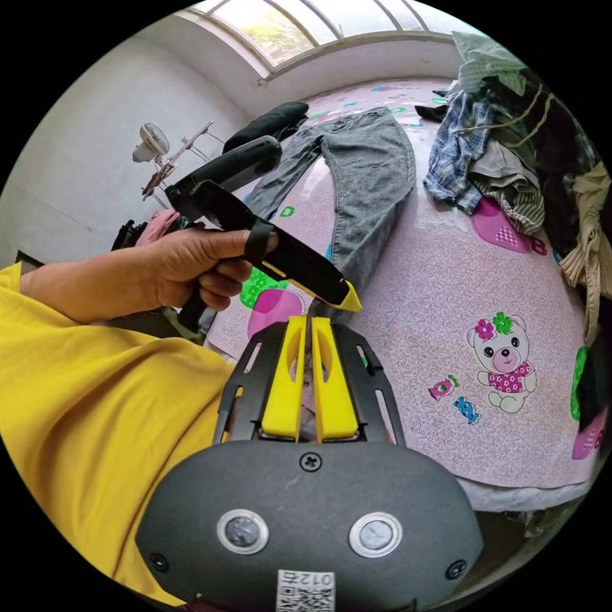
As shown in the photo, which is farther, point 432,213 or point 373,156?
point 373,156

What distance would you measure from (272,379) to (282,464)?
0.036m

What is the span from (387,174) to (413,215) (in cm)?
13.6

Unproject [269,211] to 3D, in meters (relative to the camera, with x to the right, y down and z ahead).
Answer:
(-0.098, -0.256, 0.467)

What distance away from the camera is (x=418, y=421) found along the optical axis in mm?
183

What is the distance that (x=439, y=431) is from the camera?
0.165 meters

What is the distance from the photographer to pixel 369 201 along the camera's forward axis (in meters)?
0.328

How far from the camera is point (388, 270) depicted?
27.0cm

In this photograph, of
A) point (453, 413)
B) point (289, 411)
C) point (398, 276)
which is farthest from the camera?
point (398, 276)

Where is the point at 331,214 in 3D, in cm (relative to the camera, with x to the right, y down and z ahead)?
(5.3, -18.9, 36.2)

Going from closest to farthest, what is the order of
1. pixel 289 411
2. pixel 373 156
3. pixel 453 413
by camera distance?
pixel 289 411 → pixel 453 413 → pixel 373 156

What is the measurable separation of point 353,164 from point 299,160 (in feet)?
0.658

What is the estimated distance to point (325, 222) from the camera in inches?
14.31

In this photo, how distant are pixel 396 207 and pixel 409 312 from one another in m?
0.186

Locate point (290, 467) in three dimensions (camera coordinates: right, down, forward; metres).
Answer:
(-0.004, 0.044, 0.040)

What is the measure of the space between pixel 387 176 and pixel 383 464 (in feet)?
1.520

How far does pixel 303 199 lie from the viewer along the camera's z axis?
0.422m

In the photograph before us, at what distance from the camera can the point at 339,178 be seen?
0.387 metres

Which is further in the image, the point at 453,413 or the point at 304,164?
the point at 304,164

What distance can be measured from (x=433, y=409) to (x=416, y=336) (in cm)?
9.8

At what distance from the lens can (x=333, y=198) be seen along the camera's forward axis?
376 millimetres

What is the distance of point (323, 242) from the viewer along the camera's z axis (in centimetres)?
34.6

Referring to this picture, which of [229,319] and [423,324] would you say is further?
[229,319]
